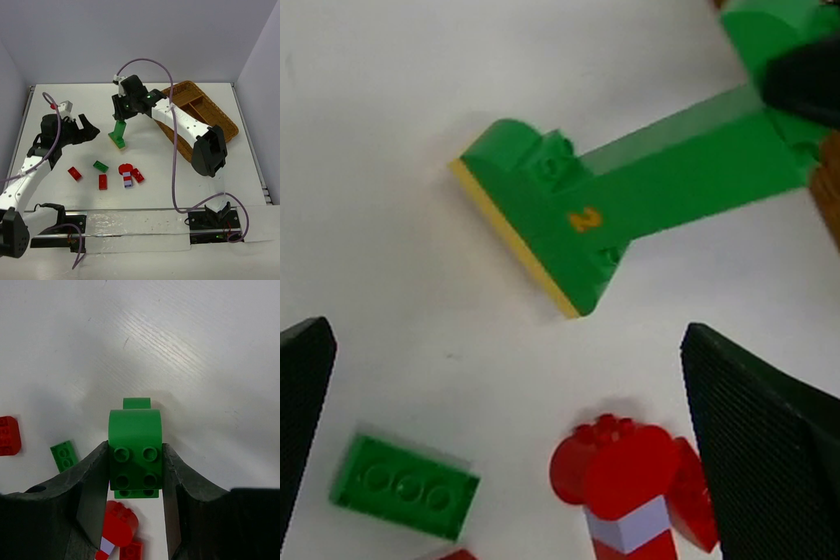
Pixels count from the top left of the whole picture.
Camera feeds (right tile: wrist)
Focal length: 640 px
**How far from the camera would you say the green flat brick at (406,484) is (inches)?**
Roughly 11 in from the viewpoint.

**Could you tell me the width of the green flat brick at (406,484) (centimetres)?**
About 3 cm, judging by the image.

